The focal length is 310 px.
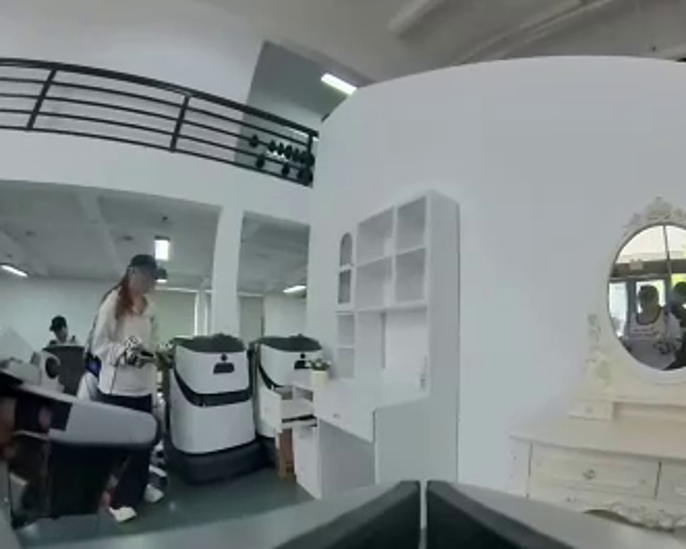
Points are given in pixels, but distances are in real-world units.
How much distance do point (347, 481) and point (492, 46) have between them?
247.02 inches

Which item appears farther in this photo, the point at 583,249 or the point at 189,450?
the point at 189,450

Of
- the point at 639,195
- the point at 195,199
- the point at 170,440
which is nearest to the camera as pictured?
the point at 639,195

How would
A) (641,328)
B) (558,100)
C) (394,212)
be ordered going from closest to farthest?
(641,328) < (558,100) < (394,212)

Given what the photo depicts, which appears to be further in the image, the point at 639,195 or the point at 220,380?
the point at 220,380

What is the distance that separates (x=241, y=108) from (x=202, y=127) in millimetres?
603

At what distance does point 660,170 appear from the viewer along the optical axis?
2.840ft

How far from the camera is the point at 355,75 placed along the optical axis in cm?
454.3

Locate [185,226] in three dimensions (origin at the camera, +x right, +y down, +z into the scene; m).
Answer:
(-2.016, -0.633, 4.028)

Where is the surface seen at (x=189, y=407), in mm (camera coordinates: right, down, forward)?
(-1159, 919, 2150)

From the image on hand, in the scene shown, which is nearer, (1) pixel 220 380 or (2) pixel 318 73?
(1) pixel 220 380

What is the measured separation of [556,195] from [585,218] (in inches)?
7.73

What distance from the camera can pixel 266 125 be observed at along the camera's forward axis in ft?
12.672

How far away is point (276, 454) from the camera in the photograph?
225.1 cm

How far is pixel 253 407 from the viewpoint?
2.554 m

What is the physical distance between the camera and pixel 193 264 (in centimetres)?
465.3

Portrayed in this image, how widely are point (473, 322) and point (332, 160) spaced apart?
8.132 ft

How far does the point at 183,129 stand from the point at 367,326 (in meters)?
2.918

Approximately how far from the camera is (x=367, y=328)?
2.191m

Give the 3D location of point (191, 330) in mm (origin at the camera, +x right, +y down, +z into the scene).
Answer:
(-2343, 794, 4748)

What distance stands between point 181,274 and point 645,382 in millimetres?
5623

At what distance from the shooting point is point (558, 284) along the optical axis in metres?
1.216

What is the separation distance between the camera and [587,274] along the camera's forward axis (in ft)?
3.608
